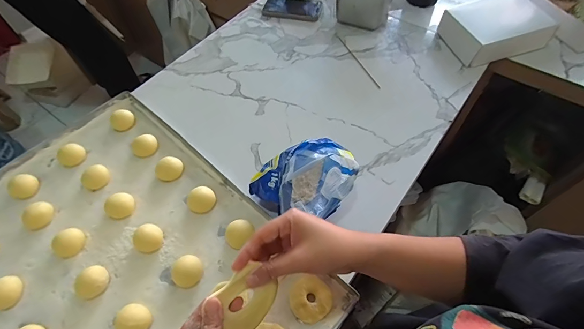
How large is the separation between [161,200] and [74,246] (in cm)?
14.7

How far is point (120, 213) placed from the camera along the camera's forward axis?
0.545m

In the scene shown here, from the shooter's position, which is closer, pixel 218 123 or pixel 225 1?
pixel 218 123

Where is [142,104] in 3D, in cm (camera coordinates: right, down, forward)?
(-30.9, -12.3, 66.9)

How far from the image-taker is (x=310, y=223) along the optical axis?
33.4 cm

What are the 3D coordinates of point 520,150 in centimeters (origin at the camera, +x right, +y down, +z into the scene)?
(64.8, -4.0, 91.2)

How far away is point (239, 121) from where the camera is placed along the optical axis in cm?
65.5

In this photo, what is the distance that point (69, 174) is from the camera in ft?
1.964

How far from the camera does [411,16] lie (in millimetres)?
839

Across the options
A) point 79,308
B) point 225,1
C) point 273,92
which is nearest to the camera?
point 79,308

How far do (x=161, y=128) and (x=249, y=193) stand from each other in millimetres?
241

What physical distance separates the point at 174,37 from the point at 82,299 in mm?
1188

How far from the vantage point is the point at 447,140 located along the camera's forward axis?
1008mm

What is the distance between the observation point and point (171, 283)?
0.490 meters

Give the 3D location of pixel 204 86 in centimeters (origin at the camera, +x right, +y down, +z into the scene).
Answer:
(-19.1, -17.1, 71.0)

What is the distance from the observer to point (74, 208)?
55.8cm

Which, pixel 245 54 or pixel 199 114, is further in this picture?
pixel 245 54

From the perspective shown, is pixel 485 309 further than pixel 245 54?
No

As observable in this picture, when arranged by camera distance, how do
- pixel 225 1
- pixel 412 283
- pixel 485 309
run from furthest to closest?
1. pixel 225 1
2. pixel 412 283
3. pixel 485 309

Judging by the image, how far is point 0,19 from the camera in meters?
1.876

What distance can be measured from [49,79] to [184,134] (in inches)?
61.18

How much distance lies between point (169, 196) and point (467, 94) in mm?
629

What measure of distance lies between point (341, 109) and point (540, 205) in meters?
0.709
